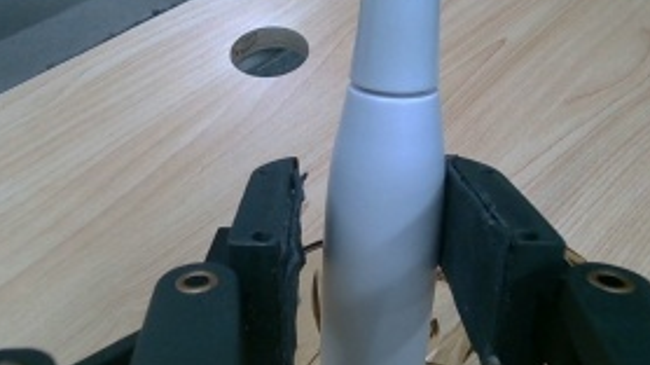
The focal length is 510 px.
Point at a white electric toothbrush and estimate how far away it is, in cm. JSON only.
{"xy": [389, 157], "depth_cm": 8.8}
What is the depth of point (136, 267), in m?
0.228
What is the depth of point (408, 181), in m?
0.089
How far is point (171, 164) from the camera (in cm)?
26.4
